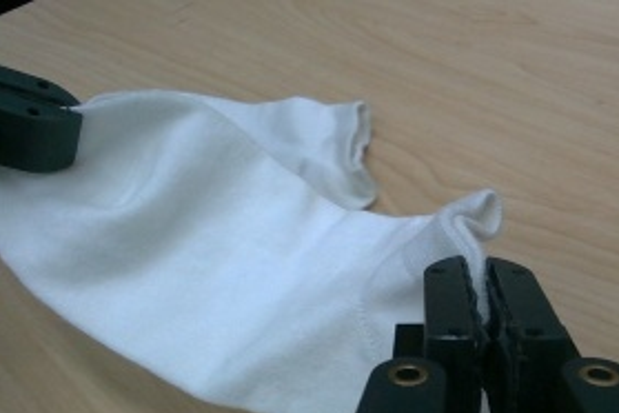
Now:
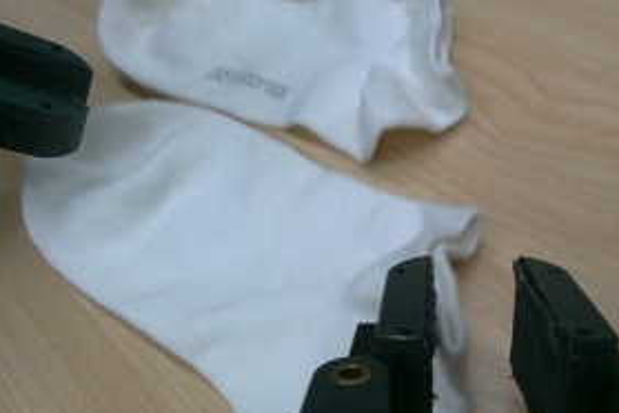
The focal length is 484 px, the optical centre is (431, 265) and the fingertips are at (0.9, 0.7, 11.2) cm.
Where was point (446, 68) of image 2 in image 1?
[357, 166]
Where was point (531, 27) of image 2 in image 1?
[433, 126]
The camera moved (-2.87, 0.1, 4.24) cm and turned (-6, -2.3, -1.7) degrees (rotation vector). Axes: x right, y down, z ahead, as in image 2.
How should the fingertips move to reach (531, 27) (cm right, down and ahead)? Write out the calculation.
Match in image 1: (433, 126)
Lens distortion: small
With the camera's turn undone = (433, 126) rotated by (6, 2.3, 1.7) degrees = (458, 69)
Disparity in x = 458 - 531 = -73 px
Pixels from centre = 458 - 431 = 27 px
Depth = (focal length * move right - pixels from centre * move ahead) / disparity = (484 * (-2.87) - 27 * 4.24) / (-73) = (-1389.08 - 114.48) / (-73) = -1503.56 / (-73) = 20.6 cm
Right of the camera = (x - centre x) * depth / focal length = (531 - 431) * 20.6 / 484 = 4.3 cm
Down from the camera = (y - centre y) * depth / focal length = (27 - 265) * 20.6 / 484 = -10.1 cm
From the fingertips = (right, down, depth) - fingertips = (4.3, -10.1, 20.6) - (0.9, 0.7, 11.2) = (3.4, -10.8, 9.4) cm
Would the fingertips close on that exact spot? no
